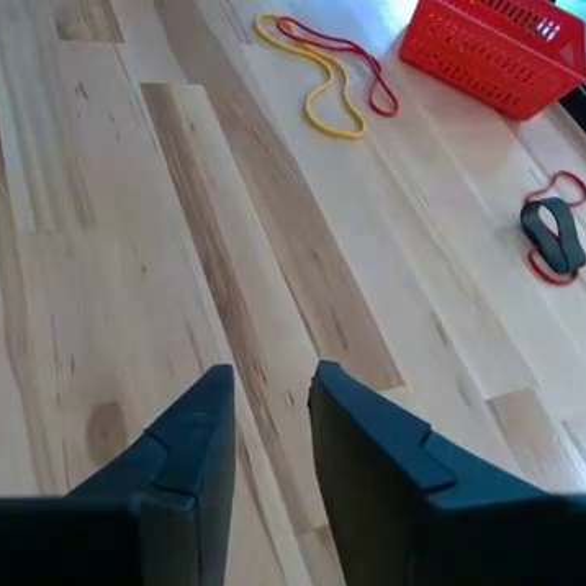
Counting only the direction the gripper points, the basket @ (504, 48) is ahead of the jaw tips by 36 centimeters.
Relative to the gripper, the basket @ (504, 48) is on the right.
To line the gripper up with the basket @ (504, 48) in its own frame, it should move 20 centimeters right and 9 centimeters up.
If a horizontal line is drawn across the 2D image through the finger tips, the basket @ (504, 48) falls above it.
